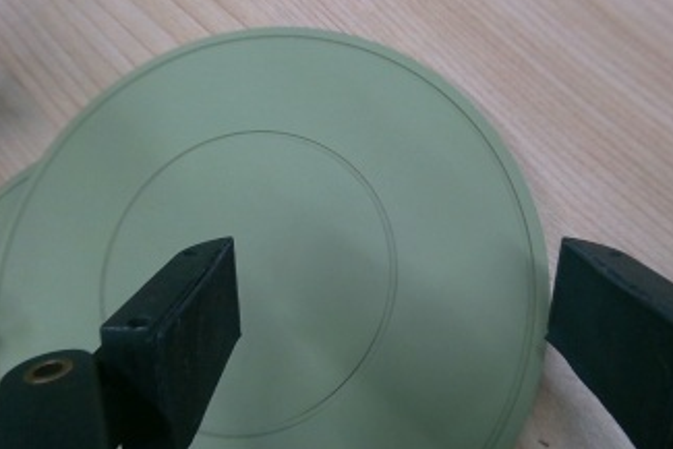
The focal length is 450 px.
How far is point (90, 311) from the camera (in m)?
0.129
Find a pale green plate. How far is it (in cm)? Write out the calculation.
Position in the image: (282, 139)
Endpoints: (5, 256), (543, 256)
Size in pixels = 543 - 5 = 538 px
Actual size: about 16.1 cm
Distance = focal length * actual size / size in pixels = 450 * 16.1 / 538 = 13.5 cm
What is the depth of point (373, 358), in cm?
11.8
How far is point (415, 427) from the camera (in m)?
0.113
